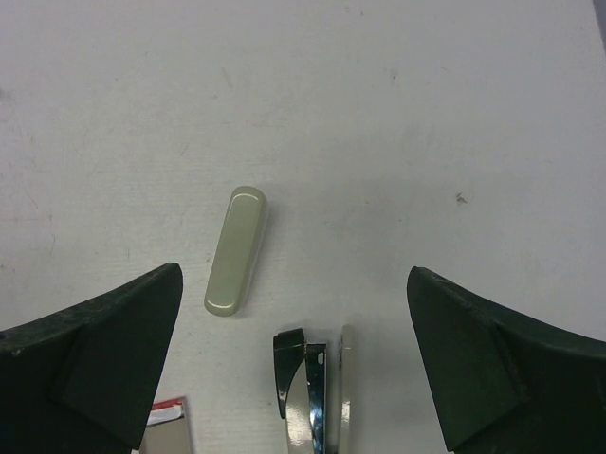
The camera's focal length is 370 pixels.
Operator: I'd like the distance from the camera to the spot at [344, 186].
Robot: From the viewpoint of this photo, the spot at [344, 186] is 352 millimetres away.
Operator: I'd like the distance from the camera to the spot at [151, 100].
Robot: From the viewpoint of this photo, the spot at [151, 100] is 361 millimetres away.
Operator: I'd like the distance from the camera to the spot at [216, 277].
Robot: From the viewpoint of this photo, the spot at [216, 277] is 289 millimetres away.
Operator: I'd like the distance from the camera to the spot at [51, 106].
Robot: From the viewpoint of this photo, the spot at [51, 106] is 355 millimetres away.
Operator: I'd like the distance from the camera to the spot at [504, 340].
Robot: From the viewpoint of this photo, the spot at [504, 340] is 80 millimetres away.
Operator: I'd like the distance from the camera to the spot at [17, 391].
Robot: From the viewpoint of this photo, the spot at [17, 391] is 62 millimetres away.
